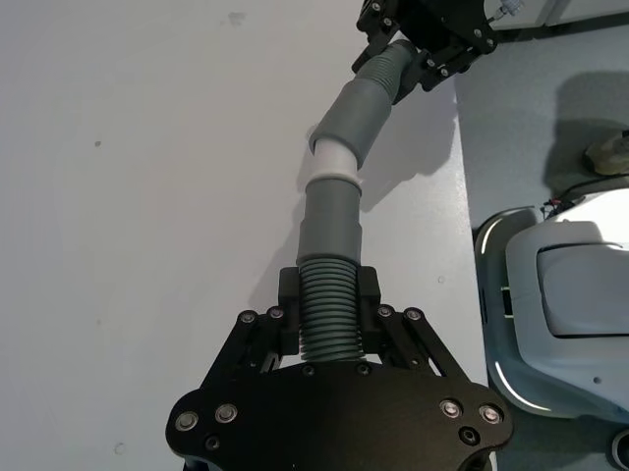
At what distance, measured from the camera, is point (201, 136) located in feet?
1.05

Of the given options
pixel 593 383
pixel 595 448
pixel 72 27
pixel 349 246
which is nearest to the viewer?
pixel 349 246

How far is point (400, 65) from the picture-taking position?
22.3 cm

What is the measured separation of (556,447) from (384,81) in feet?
3.23

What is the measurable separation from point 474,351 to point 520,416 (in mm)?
772

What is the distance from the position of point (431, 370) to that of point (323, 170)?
9.5 centimetres

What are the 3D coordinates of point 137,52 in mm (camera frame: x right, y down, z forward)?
(-159, -165, 344)

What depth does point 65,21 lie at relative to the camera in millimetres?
359

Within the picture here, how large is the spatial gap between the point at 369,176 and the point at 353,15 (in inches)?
6.09

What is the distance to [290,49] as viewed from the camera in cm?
33.6

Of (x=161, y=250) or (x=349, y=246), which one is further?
(x=161, y=250)

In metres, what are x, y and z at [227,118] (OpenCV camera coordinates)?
(-0.072, -0.099, 0.322)

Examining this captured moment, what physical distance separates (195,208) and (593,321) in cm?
62.9

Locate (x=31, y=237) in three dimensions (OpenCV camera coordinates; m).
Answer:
(-0.225, 0.001, 0.305)

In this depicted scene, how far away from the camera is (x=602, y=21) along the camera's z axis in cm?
108.6

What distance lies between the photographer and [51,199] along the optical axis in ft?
1.03

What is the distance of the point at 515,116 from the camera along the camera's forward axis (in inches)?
40.91

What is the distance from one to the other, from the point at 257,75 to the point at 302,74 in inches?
1.53

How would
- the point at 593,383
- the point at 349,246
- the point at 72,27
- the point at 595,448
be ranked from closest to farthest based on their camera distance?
1. the point at 349,246
2. the point at 72,27
3. the point at 593,383
4. the point at 595,448

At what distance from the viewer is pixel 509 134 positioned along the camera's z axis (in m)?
1.03

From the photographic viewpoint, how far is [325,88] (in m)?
0.32

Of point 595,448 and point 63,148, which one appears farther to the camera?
point 595,448

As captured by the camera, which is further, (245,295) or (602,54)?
(602,54)
